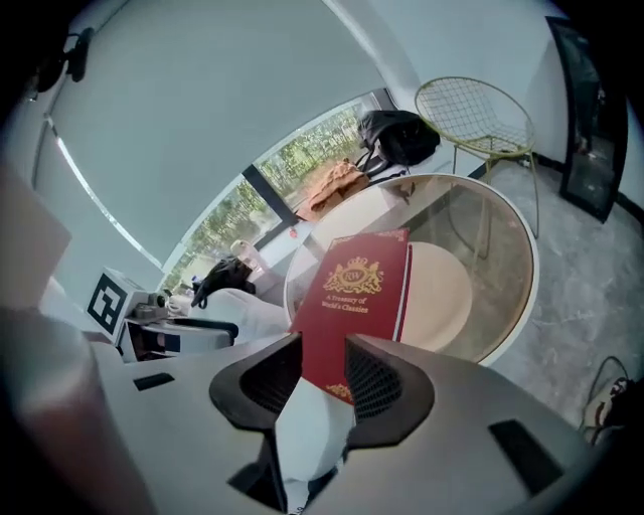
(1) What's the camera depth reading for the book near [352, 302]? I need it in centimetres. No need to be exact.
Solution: 22
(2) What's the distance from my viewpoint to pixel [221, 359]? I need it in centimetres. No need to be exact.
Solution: 6
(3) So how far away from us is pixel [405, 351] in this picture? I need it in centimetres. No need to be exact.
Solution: 7
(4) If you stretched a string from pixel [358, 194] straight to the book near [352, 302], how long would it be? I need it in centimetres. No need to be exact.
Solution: 47
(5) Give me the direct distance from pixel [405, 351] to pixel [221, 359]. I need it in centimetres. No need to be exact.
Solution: 10
